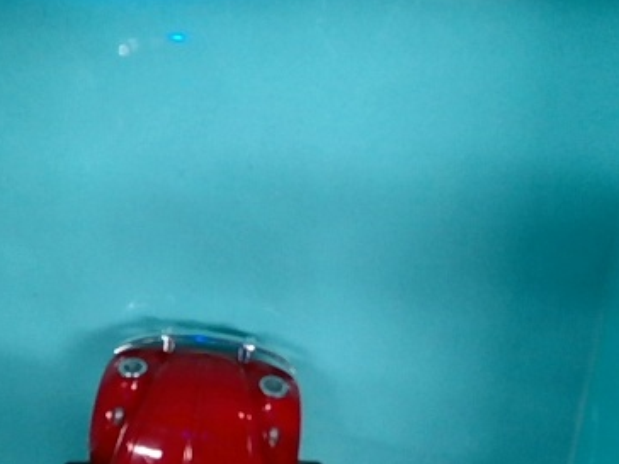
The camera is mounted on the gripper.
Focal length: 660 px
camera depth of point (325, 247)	15.8cm
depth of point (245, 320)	16.0cm
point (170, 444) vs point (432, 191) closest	point (170, 444)
